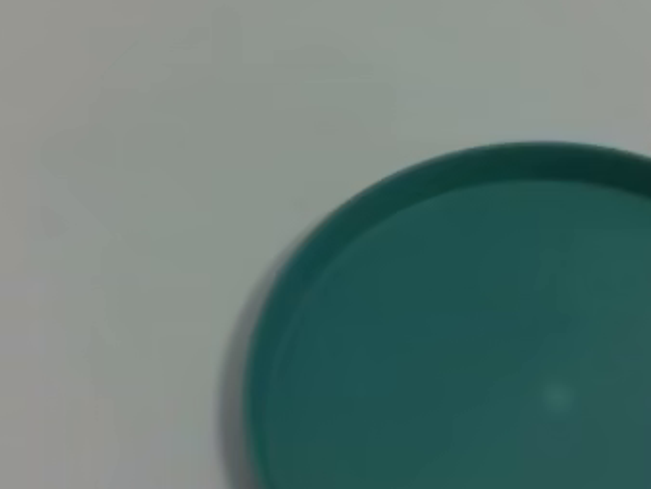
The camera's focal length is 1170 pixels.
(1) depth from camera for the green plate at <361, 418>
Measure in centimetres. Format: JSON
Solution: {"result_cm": 42}
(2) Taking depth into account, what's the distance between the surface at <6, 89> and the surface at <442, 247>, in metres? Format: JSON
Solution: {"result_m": 0.22}
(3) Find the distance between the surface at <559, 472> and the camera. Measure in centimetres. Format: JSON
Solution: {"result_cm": 40}
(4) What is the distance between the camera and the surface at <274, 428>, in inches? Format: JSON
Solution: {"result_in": 16}
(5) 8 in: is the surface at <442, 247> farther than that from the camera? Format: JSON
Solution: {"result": true}
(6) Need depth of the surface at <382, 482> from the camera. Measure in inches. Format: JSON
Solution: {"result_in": 16}
